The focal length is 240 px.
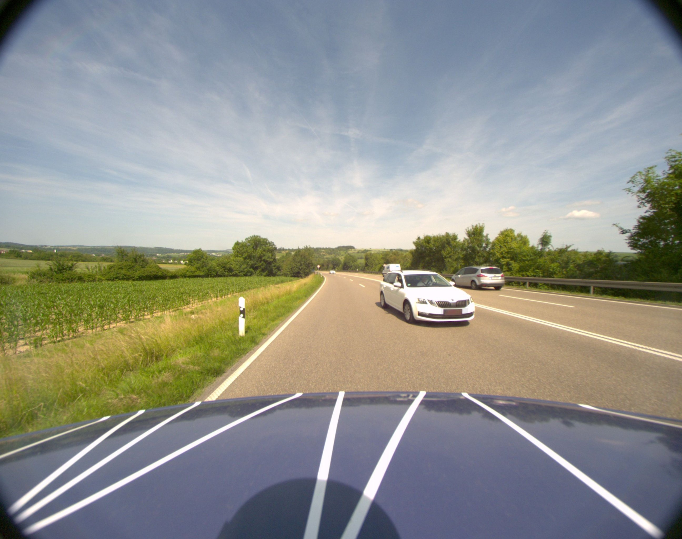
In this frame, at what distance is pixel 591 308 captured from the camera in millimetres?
9475

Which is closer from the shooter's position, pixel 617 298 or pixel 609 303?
pixel 609 303

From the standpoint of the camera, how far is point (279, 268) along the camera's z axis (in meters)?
71.2

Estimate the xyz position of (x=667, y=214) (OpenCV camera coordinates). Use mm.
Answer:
(14508, -2562, 10694)

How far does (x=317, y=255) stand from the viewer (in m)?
75.8

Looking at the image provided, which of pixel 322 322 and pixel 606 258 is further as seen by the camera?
pixel 606 258

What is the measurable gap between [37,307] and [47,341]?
881 cm

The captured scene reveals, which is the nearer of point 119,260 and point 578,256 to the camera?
point 578,256

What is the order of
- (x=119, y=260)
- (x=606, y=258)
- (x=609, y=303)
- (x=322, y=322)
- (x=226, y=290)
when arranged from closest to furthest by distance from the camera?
(x=322, y=322), (x=609, y=303), (x=606, y=258), (x=226, y=290), (x=119, y=260)

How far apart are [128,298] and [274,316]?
50.0ft

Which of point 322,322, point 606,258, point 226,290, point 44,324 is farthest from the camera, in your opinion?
point 226,290

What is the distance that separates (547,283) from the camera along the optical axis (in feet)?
47.3

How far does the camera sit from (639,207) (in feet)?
36.5

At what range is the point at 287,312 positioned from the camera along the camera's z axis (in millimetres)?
9146

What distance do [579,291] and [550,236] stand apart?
189 inches

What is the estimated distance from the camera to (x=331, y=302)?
40.8 feet

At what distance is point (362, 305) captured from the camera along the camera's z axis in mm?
10948

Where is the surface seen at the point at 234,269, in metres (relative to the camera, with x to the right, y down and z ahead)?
(-24.62, -0.52, 54.53)

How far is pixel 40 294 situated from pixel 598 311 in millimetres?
33316

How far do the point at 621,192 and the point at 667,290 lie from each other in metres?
4.92

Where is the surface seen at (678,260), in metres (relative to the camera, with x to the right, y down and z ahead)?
(15.04, -0.50, 10.71)

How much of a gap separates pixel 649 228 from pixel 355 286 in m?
18.2

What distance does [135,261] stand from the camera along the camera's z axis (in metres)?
37.7
